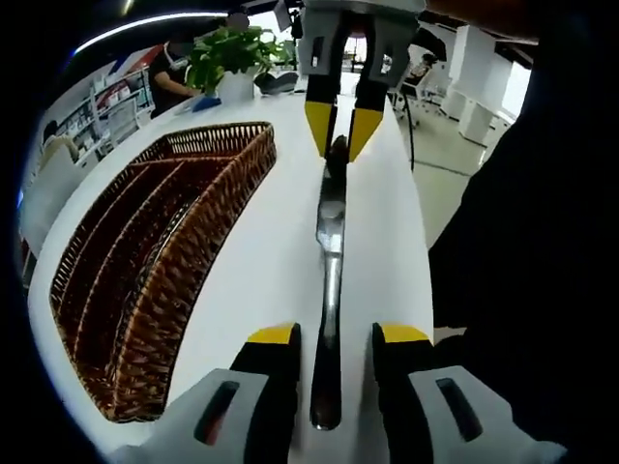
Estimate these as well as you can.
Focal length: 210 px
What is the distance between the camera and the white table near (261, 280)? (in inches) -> 5.9
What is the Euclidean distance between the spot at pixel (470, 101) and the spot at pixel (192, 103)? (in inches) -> 137.4
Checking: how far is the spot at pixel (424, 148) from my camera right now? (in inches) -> 76.8
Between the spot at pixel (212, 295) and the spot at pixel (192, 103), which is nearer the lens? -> spot at pixel (212, 295)
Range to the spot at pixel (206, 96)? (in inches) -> 20.4
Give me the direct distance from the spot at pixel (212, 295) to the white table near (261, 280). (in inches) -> 1.7
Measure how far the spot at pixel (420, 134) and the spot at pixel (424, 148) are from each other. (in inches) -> 18.6
